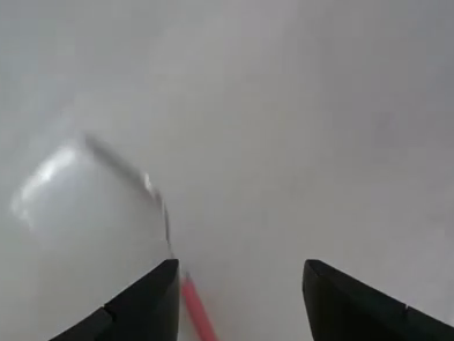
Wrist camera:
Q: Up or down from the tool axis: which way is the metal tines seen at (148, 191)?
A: down
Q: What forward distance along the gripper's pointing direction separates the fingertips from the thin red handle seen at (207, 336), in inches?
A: 5.0
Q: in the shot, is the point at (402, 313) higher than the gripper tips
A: no
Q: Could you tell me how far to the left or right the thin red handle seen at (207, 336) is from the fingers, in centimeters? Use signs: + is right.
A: -1.1
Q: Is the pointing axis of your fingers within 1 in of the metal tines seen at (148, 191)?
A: no
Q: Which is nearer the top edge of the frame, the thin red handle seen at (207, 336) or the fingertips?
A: the fingertips
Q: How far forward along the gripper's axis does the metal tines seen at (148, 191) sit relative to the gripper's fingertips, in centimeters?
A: 16.3
